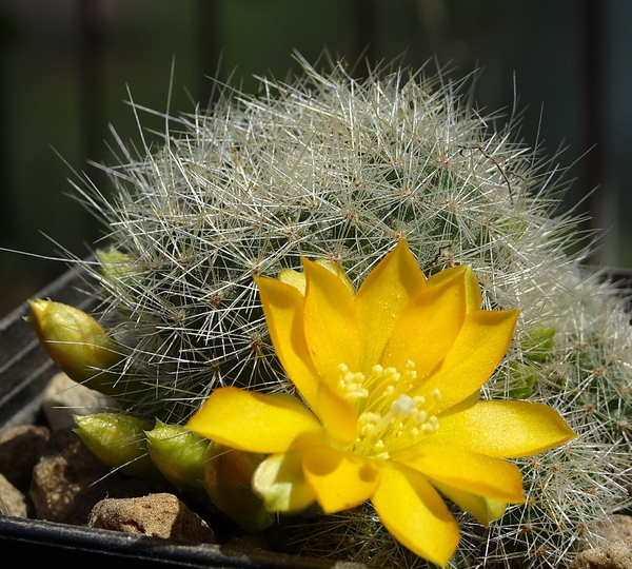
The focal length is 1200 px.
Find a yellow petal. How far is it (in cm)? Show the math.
Position in the image: (504, 429)
Endpoints: (431, 435), (570, 429)
Span in pixels = √((570 − 431)² + (435 − 429)²) = 139 px
Physical span ≈ 1.2 cm
Distance = focal length × physical span / span in pixels = 1200 × 1.2 / 139 = 10.4 cm
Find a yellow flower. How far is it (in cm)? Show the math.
Position in the image: (387, 401)
Endpoints: (219, 389), (560, 443)
Span in pixels = √((560 − 219)² + (443 − 389)²) = 345 px
Physical span ≈ 3.1 cm
Distance = focal length × physical span / span in pixels = 1200 × 3.1 / 345 = 10.8 cm
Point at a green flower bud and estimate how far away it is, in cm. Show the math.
Position in the image: (77, 345)
Endpoints: (34, 300), (121, 391)
Span in pixels = √((121 − 34)² + (391 − 300)²) = 126 px
Physical span ≈ 1.4 cm
Distance = focal length × physical span / span in pixels = 1200 × 1.4 / 126 = 13.3 cm
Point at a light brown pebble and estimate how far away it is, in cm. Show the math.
Position in the image: (152, 518)
Endpoints: (93, 509), (212, 530)
Span in pixels = √((212 − 93)² + (530 − 509)²) = 121 px
Physical span ≈ 1.2 cm
Distance = focal length × physical span / span in pixels = 1200 × 1.2 / 121 = 11.9 cm
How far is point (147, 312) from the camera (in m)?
0.125
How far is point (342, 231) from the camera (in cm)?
12.3
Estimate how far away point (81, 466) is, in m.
0.138
